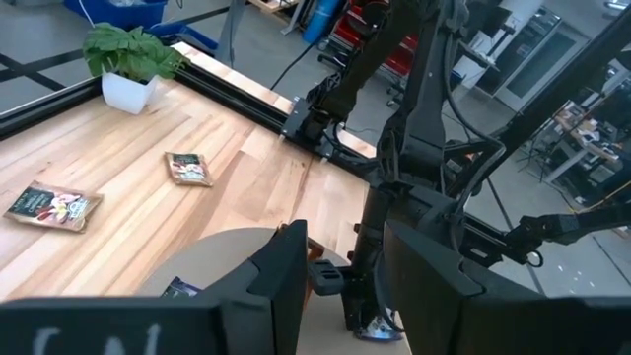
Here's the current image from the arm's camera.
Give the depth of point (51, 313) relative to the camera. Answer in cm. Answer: 3.5 cm
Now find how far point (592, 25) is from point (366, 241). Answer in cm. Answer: 584.7 cm
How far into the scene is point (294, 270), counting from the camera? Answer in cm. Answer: 7.9 cm
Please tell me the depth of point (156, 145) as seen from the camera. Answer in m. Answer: 0.524 m
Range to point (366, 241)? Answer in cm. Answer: 39.3 cm
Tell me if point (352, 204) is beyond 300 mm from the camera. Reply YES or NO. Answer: YES
